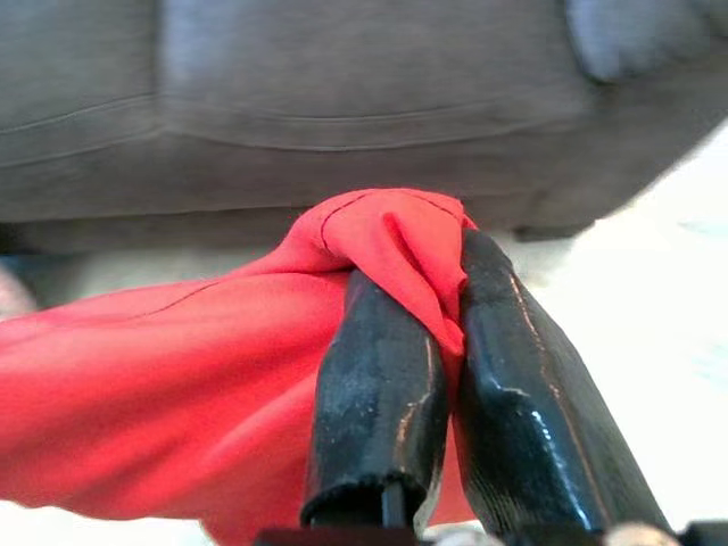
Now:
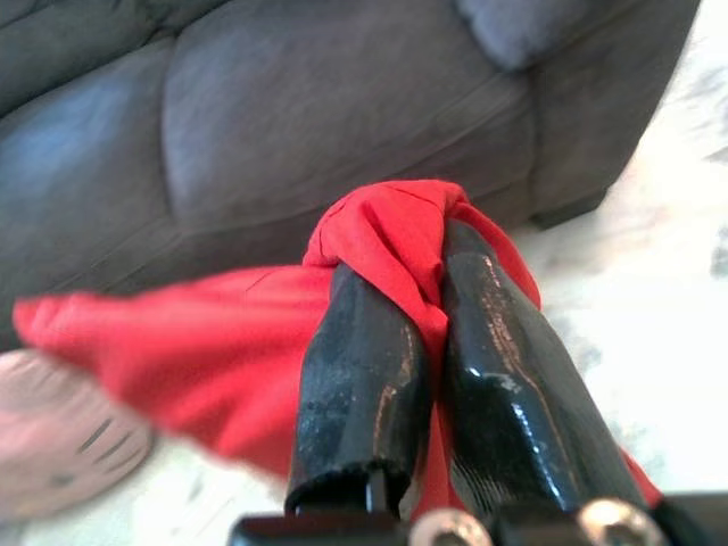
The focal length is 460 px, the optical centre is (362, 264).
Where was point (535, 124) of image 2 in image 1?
[584, 142]
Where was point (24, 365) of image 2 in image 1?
out of view
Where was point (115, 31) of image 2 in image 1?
out of view
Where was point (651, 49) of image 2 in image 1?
[718, 109]
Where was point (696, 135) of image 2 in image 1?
[675, 197]
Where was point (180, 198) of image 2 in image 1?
[173, 82]
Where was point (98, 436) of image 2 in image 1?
out of view
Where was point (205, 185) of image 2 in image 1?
[210, 79]
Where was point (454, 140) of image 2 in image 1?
[506, 130]
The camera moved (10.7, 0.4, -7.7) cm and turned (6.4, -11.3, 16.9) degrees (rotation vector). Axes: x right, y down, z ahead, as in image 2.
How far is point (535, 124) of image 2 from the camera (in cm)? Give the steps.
In image 1: (584, 142)
Lens distortion: small
With the camera's turn undone = (584, 142) rotated by (-6.4, 11.3, -16.9) degrees = (654, 107)
Shift in x = 654 - 535 = 119 px
Pixels from centre = 654 - 362 = 292 px
Depth = (focal length · move right - pixels from centre · move ahead) / shift = (460 · 10.7 - 292 · (-7.7)) / 119 = (4922 - (-2248.4)) / 119 = 7170.4 / 119 = 60.3 cm
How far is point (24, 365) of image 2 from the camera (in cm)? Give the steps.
In image 1: out of view, so can't triangulate
Estimated depth ≈ 71.9 cm
